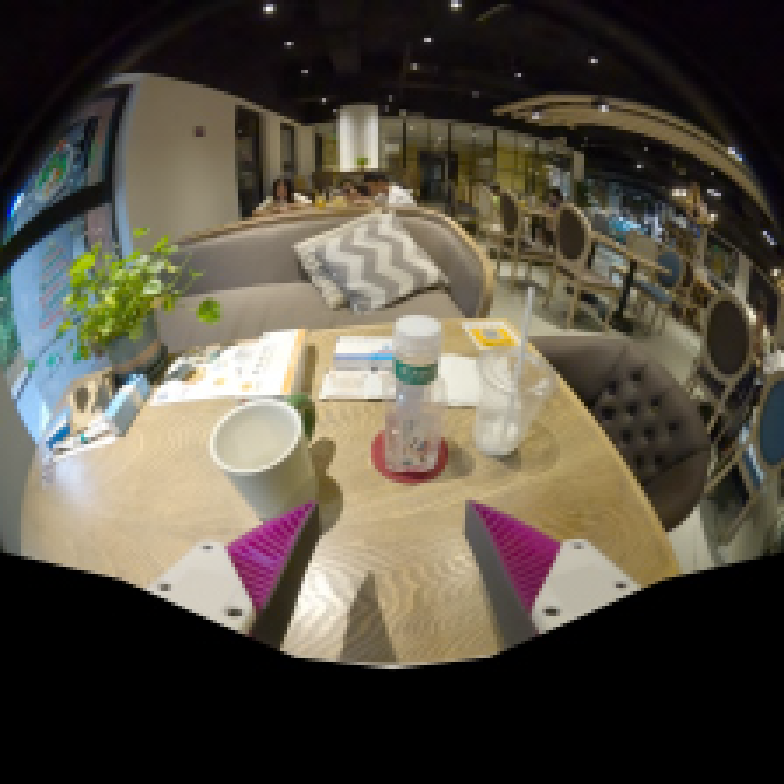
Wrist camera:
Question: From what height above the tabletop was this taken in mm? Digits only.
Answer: 282

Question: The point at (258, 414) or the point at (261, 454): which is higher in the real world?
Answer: point at (258, 414)

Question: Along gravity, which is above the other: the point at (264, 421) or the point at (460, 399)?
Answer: point at (264, 421)

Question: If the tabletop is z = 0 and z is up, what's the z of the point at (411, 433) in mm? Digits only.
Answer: 65

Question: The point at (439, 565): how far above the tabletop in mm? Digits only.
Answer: 0

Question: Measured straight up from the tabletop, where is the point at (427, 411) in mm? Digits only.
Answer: 90

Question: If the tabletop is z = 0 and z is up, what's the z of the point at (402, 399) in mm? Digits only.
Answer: 101

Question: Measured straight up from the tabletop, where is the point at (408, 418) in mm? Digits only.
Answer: 84

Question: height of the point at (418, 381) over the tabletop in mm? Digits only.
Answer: 120

